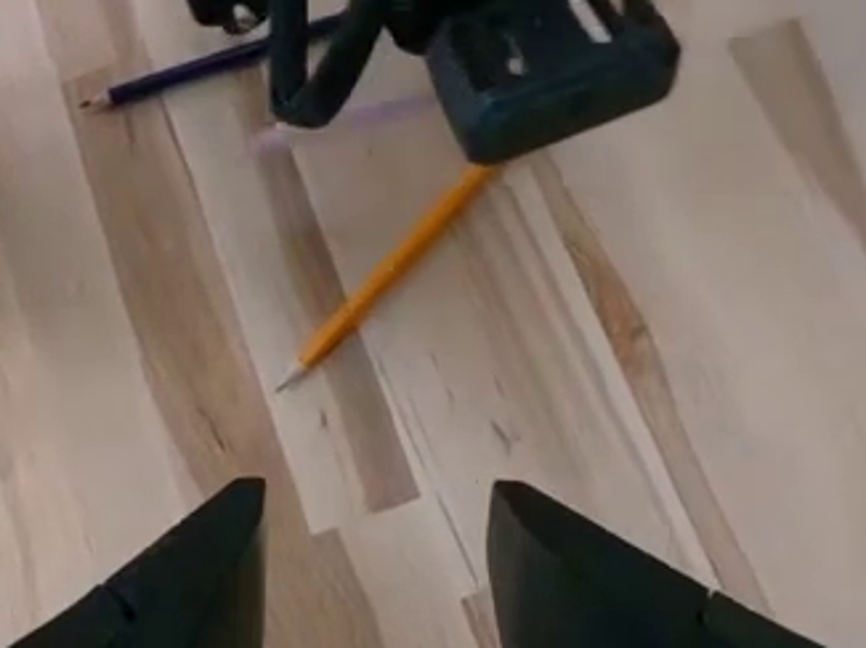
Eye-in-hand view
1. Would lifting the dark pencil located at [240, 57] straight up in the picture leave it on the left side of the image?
yes
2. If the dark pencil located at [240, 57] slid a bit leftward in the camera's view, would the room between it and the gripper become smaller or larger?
larger
